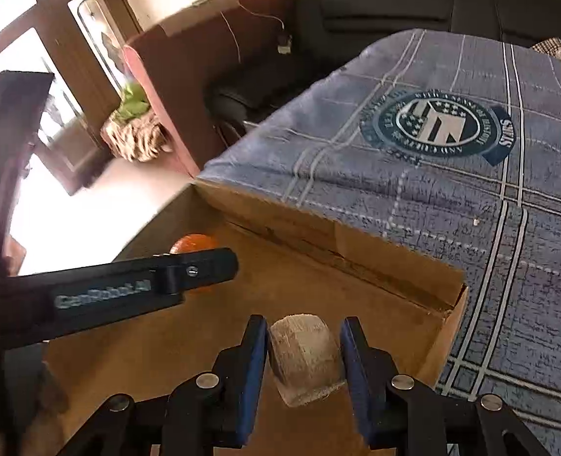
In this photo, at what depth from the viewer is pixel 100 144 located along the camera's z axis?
2.609m

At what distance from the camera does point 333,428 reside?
116 mm

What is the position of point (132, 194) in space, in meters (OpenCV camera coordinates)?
(-1.060, -0.247, 1.949)

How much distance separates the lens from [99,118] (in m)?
2.549

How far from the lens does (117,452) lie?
0.046m

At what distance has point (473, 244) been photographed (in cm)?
15.6

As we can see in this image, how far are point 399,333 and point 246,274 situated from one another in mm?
103

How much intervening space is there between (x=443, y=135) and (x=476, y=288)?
0.154 m

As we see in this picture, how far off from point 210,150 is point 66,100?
2113 millimetres

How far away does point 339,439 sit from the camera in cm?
11.1

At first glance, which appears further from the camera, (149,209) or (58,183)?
(58,183)

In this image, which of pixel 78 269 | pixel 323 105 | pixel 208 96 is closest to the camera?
pixel 78 269

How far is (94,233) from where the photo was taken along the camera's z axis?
1825 mm

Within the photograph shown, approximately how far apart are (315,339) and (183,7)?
114.64 inches

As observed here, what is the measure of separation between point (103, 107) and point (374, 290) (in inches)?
130.74

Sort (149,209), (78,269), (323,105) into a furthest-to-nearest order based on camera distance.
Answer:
1. (149,209)
2. (323,105)
3. (78,269)

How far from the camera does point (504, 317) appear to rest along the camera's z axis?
0.125 metres

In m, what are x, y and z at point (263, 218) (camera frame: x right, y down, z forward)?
(-0.011, -0.006, 0.197)

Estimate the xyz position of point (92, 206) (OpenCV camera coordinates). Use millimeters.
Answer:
(-1560, -198, 2124)

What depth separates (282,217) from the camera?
0.183 meters

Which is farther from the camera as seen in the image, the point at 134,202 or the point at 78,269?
the point at 134,202

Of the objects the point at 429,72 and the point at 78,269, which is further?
the point at 429,72

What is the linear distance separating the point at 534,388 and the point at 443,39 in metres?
0.503
